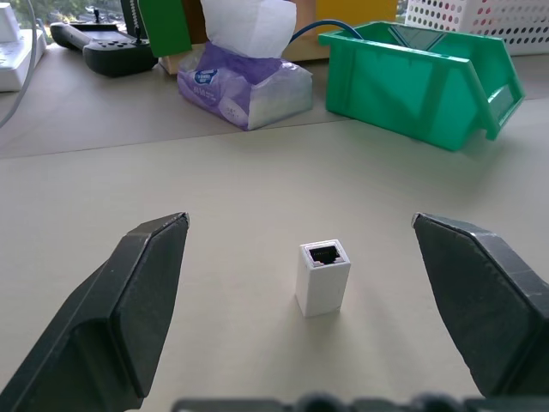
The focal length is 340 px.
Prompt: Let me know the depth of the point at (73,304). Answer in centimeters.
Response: 6.2 centimeters

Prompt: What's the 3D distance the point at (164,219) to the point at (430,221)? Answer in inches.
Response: 3.0 inches

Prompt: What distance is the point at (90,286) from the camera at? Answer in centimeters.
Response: 6.5 centimeters

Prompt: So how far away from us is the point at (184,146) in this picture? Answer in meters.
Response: 0.284 meters

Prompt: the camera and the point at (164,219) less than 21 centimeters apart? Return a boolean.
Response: true

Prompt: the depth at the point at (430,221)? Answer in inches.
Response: 3.7 inches

